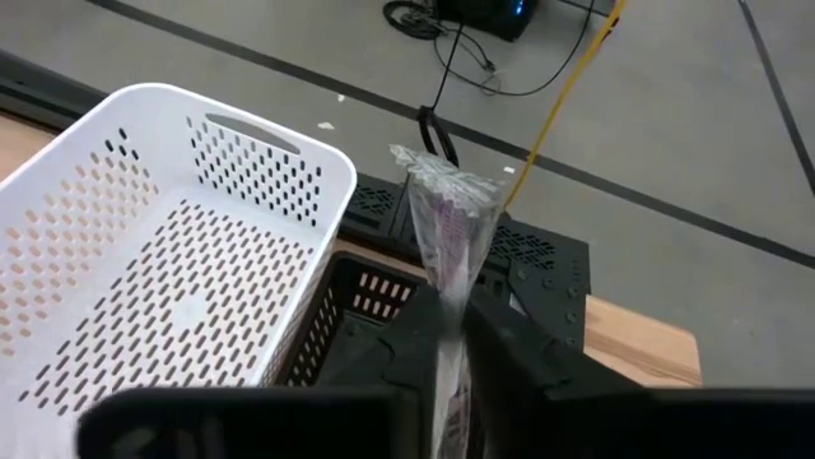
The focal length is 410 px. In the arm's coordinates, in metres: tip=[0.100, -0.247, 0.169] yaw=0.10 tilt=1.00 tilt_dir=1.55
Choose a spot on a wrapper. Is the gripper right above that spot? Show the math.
Wrapper: pixel (448, 300)
Where the gripper would land: (449, 301)
Error right in the image ≈ -0.003 m
Error up in the image ≈ -0.005 m
Image right, in the arm's axes = (cos(yaw), sin(yaw)) = (cos(0.10), sin(0.10)) = (0.995, 0.100)
Image up, in the arm's axes = (-sin(yaw), cos(yaw)) = (-0.100, 0.995)
Move = error right × image right + error up × image up = -0.003 × (0.995, 0.100) + (-0.005) × (-0.100, 0.995) = (-0.002, -0.005) m
New position = tip + move = (0.100, -0.247) + (-0.002, -0.005) = (0.098, -0.252) m
Length of the move = √((-0.002)² + (-0.005)²) = 0.005 m
Lined up (within 0.02 m)? 0.005 < 0.02, so yes
